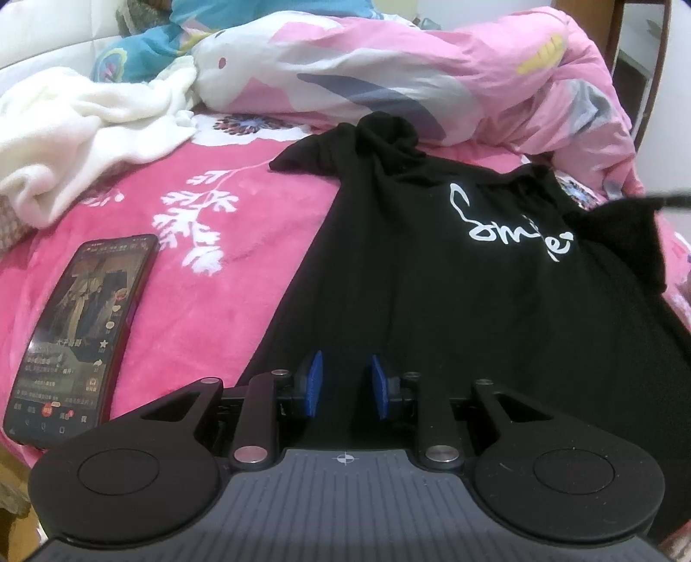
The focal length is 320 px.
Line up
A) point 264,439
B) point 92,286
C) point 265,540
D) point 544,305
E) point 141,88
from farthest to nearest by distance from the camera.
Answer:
point 141,88
point 544,305
point 92,286
point 264,439
point 265,540

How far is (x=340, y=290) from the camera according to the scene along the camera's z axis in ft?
0.613

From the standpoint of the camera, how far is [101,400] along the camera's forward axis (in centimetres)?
11.3

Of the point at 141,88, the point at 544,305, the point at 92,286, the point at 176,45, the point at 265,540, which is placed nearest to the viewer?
the point at 265,540

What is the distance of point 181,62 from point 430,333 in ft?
2.079

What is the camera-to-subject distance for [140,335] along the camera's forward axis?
0.148 metres

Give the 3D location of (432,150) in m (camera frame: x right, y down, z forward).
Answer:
(0.135, -0.214, 0.470)

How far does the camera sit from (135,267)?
0.584 ft

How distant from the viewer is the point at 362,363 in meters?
0.155

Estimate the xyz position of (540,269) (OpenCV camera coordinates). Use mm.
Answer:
(167, -14, 245)

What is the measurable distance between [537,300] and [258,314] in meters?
0.193

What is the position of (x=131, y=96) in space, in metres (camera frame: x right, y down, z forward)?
(-0.277, -0.244, 0.295)

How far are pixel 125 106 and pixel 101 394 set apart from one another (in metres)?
0.359

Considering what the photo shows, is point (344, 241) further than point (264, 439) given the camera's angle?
Yes

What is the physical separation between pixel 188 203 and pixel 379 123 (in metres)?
0.243

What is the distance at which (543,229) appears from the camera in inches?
12.37

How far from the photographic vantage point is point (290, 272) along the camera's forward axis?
201mm

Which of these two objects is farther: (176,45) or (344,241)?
(176,45)

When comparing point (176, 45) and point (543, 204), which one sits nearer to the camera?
point (543, 204)

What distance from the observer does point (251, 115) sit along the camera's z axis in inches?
19.46

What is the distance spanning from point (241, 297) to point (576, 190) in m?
0.624

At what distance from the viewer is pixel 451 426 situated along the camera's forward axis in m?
0.072

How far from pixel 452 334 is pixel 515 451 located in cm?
12.3
